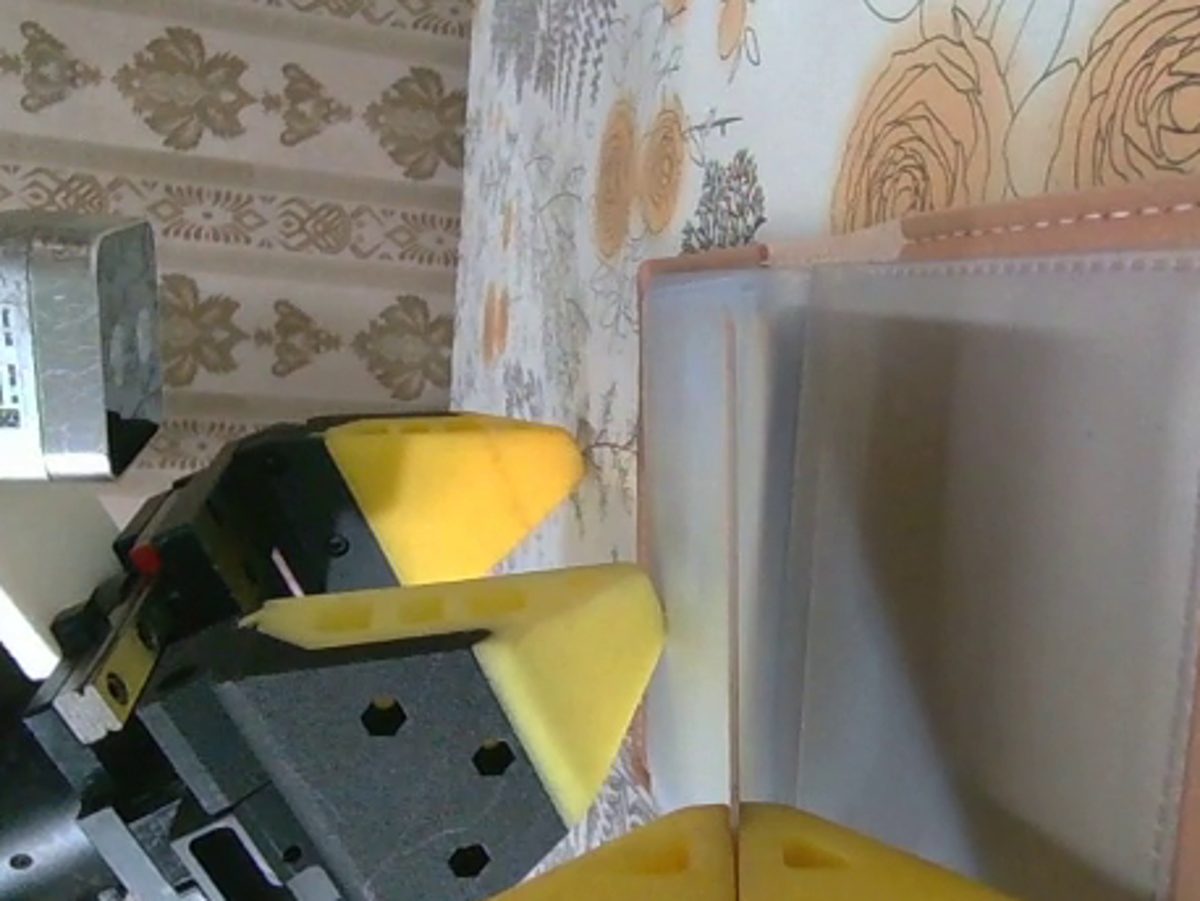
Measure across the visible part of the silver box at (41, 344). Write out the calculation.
Real size ~ 4.3 cm
Endpoints: (35, 214), (48, 481)
Apparent size = sqrt((48 - 35)**2 + (481 - 214)**2) = 267 px
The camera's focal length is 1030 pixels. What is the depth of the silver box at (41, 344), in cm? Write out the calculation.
Distance = focal length * real size / apparent size = 1030 * 4.3 / 267 = 16.6 cm
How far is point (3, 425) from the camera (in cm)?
16.4
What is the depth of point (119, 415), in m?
0.174
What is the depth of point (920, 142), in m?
0.122
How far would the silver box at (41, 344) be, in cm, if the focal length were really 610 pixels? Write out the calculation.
Distance = focal length * real size / apparent size = 610 * 4.3 / 267 = 9.8 cm
